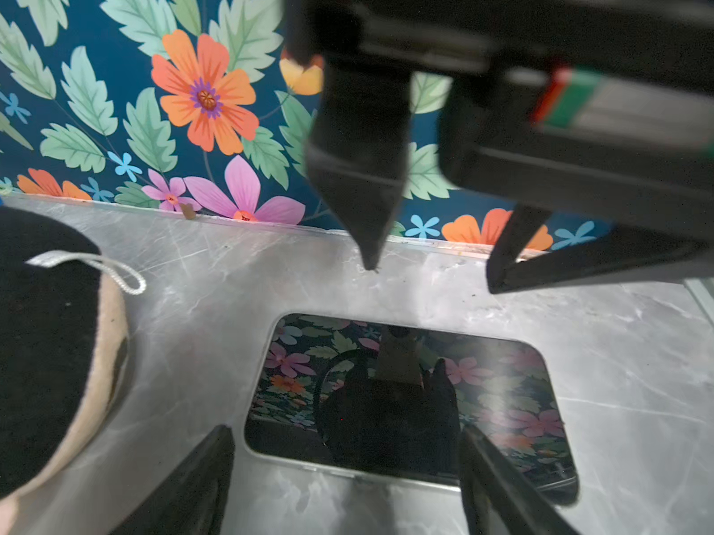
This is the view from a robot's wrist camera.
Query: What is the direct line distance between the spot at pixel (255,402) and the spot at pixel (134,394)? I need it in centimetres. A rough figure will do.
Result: The distance is about 7 centimeters.
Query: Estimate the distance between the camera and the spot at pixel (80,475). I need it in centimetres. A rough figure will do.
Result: I'd estimate 13 centimeters.
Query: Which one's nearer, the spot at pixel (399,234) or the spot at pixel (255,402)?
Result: The spot at pixel (255,402) is nearer.
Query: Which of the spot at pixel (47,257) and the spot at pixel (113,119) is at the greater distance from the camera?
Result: Looks like the spot at pixel (113,119).
